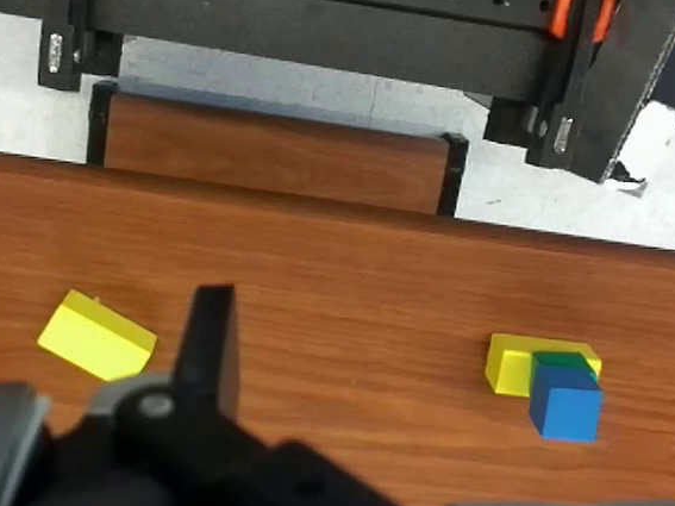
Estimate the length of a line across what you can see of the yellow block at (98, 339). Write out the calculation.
Actual span ≈ 3.7 cm
Endpoints: (81, 370), (115, 312)
Apparent span = sqrt((115 - 81)^2 + (370 - 312)^2) = 67 px
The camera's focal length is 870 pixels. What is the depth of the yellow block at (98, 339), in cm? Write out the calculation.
Distance = focal length * actual span / apparent span = 870 * 3.7 / 67 = 48.0 cm
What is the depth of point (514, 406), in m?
0.55
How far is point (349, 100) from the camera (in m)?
1.21
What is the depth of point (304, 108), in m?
1.22
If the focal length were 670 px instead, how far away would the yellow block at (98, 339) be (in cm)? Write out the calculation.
Distance = focal length * actual span / apparent span = 670 * 3.7 / 67 = 37.0 cm
